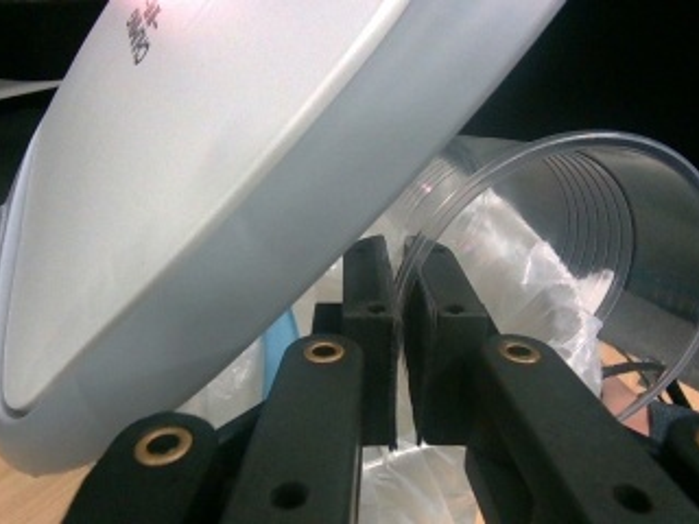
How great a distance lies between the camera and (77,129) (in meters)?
0.137

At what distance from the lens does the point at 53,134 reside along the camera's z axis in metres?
0.161

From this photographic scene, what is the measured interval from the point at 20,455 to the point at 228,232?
7.1 cm

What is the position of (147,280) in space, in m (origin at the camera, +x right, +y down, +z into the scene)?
(-0.031, 0.003, 0.072)

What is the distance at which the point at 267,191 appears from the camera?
6.3 cm

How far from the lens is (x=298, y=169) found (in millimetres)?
61

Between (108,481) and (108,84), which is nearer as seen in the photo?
(108,481)

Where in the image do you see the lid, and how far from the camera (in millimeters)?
[215, 186], 68 millimeters

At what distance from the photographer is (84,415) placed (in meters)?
0.080

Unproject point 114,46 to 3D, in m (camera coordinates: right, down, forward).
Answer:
(-0.069, -0.063, 0.139)

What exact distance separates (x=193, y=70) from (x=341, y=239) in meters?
0.053

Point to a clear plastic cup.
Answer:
[562,252]

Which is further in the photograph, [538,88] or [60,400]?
[538,88]

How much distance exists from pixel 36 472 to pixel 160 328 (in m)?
0.050

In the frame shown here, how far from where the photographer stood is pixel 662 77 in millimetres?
887

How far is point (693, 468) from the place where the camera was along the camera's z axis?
0.053m

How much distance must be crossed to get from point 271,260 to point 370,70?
2.8 centimetres

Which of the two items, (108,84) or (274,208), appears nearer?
(274,208)

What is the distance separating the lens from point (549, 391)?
6.3 centimetres
